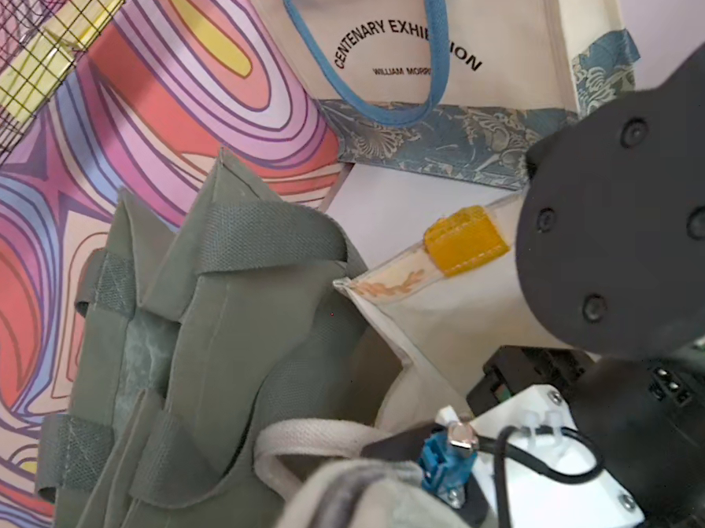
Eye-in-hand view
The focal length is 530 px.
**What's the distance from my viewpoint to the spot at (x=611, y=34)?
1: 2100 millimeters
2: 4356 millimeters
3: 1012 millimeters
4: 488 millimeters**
4

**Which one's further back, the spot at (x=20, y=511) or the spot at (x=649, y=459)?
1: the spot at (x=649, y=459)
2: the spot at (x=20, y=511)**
2

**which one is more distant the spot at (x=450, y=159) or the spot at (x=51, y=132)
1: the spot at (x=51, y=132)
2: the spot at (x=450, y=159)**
2

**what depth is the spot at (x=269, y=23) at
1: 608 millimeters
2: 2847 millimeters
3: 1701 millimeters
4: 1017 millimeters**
1

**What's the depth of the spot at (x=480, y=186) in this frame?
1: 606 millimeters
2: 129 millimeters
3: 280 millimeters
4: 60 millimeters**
1

